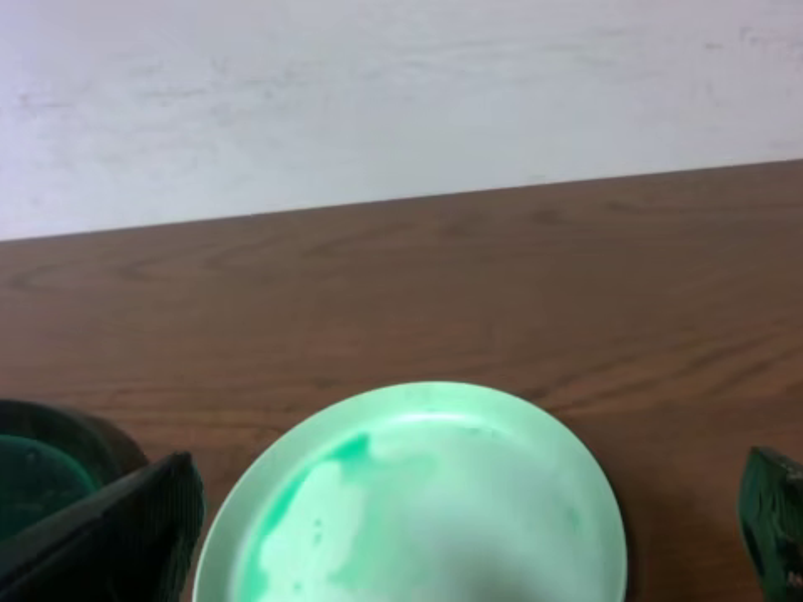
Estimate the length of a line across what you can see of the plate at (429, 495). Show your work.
Real span: about 18.6 cm
Edge pixels: (231, 492), (611, 492)
Span in pixels = 611 - 231 = 380 px
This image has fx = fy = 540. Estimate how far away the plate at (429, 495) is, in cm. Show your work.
Distance from the camera = focal length * real span / span in pixels = 540 * 18.6 / 380 = 26.4 cm
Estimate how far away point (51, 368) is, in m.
0.411
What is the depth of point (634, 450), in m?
0.301
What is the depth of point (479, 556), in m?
0.251
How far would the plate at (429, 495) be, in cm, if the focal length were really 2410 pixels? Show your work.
Distance from the camera = focal length * real span / span in pixels = 2410 * 18.6 / 380 = 118.0 cm
